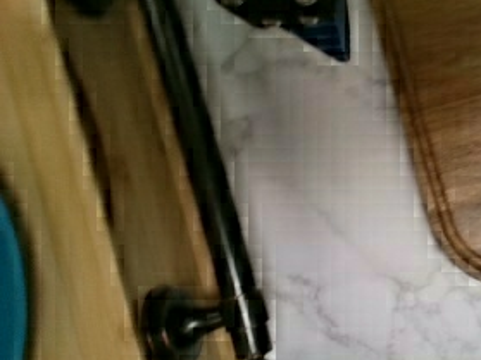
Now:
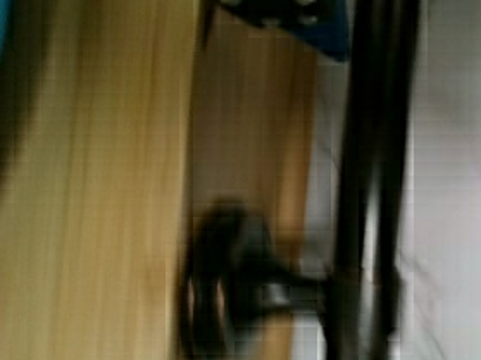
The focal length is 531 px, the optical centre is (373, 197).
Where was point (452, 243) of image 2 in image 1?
[314, 255]
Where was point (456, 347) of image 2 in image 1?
[339, 316]
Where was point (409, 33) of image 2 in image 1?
[216, 163]
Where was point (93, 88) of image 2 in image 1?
[65, 256]
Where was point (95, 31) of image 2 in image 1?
[56, 230]
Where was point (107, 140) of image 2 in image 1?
[80, 277]
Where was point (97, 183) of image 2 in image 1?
[82, 298]
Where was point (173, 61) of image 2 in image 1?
[96, 230]
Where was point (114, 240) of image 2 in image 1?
[99, 320]
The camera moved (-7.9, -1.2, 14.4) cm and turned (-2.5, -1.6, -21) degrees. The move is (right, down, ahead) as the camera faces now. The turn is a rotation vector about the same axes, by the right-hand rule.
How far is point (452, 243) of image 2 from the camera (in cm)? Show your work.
Match in image 1: (314, 255)
Lens distortion: small
Without the rotation = (314, 255) rotated by (2.5, 1.6, 21) degrees = (316, 210)
Disparity in x = 316 - 452 = -136 px
Pixels from centre = 316 - 373 = -57 px
Depth = (focal length · move right - pixels from centre · move ahead) / disparity = (531 · (-7.9) - (-57) · 14.4) / (-136) = (-4194.9 - (-820.8)) / (-136) = -3374.1 / (-136) = 24.8 cm
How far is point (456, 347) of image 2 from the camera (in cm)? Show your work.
Match in image 1: (339, 316)
Lens distortion: small
Without the rotation = (339, 316) rotated by (2.5, 1.6, 21) degrees = (318, 275)
Disparity in x = 318 - 456 = -138 px
Pixels from centre = 318 - 373 = -55 px
Depth = (focal length · move right - pixels from centre · move ahead) / disparity = (531 · (-7.9) - (-55) · 14.4) / (-138) = (-4194.9 - (-792)) / (-138) = -3402.9 / (-138) = 24.7 cm
